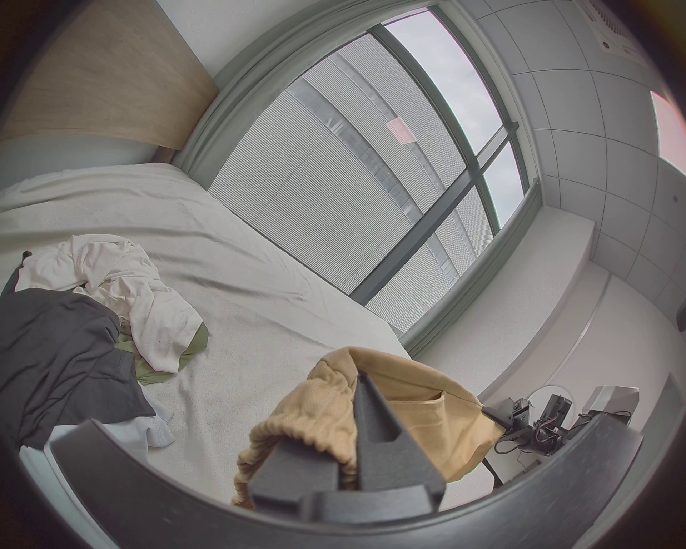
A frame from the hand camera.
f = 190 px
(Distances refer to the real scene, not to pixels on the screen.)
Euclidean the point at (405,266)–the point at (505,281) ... 127.8 centimeters
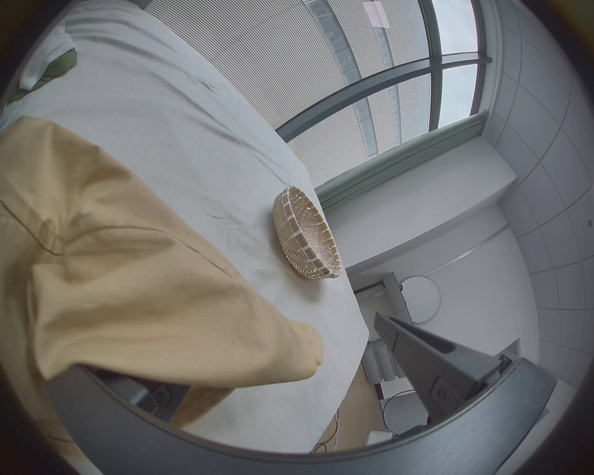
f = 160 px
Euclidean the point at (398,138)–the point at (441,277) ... 191.5 centimeters
